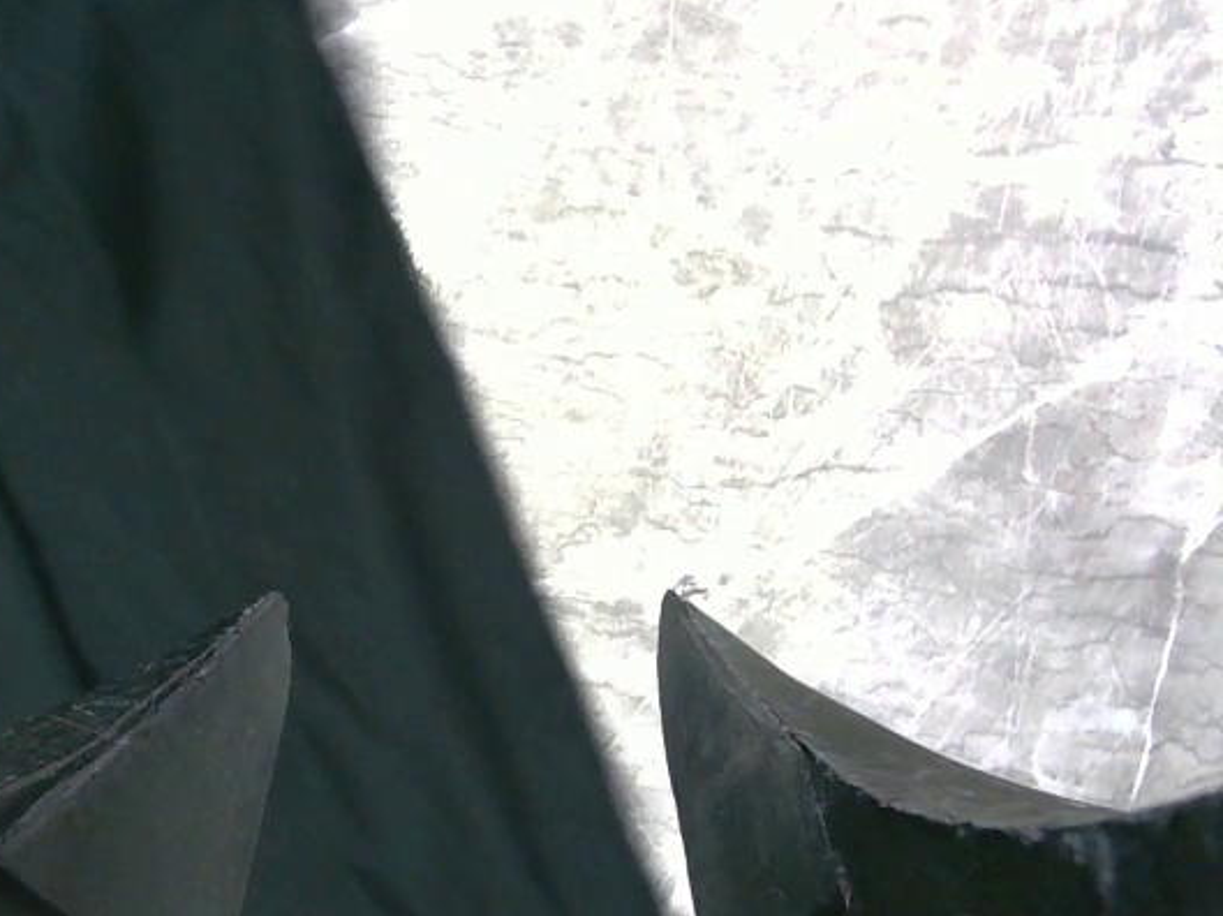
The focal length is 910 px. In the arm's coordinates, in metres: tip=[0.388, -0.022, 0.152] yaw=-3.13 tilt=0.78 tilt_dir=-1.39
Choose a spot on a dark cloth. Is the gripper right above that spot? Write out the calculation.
Dark cloth: at (100, 378)
Going straight down, the gripper lands at: (563, 516)
Offset right in the image ≈ -0.154 m
Offset up in the image ≈ 0.045 m
Image right, in the arm's axes = (cos(yaw), sin(yaw)) = (cos(-3.13), sin(-3.13)) = (-1.000, -0.012)
Image up, in the arm's axes = (-sin(yaw), cos(yaw)) = (0.012, -1.000)
Move = offset right × image right + offset up × image up = -0.154 × (-1.000, -0.012) + 0.045 × (0.012, -1.000) = (0.155, -0.043) m
Goal = tip + move = (0.388, -0.022) + (0.155, -0.043) = (0.543, -0.065) m
Length of the move = √(0.155² + (-0.043)²) = 0.161 m
Lined up (within 0.02 m)? 0.161 ≥ 0.02, so no
